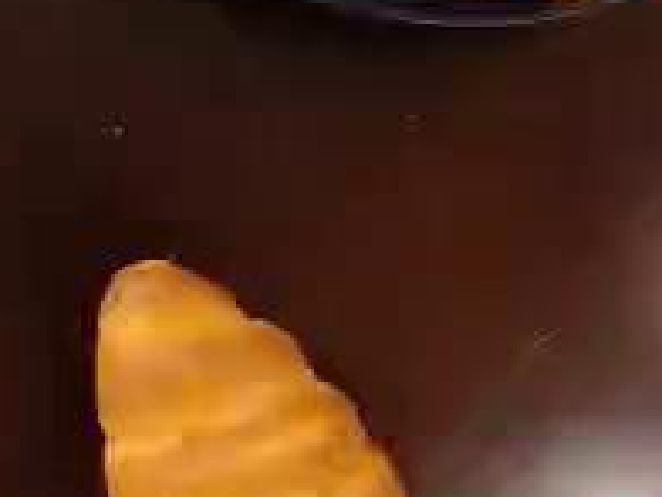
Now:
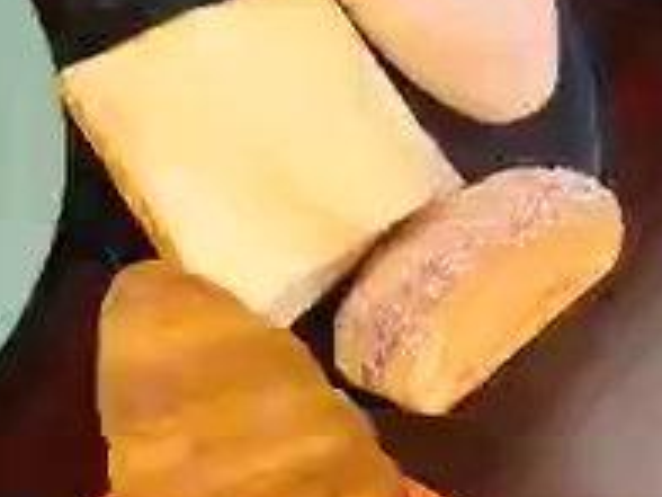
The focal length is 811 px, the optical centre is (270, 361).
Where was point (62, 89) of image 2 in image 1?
out of view
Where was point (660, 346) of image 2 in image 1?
out of view
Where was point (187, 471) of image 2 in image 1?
moved
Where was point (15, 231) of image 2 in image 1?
out of view
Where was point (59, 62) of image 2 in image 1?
out of view
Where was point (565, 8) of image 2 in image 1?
out of view
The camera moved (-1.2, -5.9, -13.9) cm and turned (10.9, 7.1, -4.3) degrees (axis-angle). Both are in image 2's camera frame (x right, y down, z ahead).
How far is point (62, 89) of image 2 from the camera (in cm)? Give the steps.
In image 1: out of view, so can't triangulate
Depth ≈ 29.1 cm
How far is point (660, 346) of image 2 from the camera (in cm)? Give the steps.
In image 1: out of view, so can't triangulate
Depth ≈ 41.4 cm
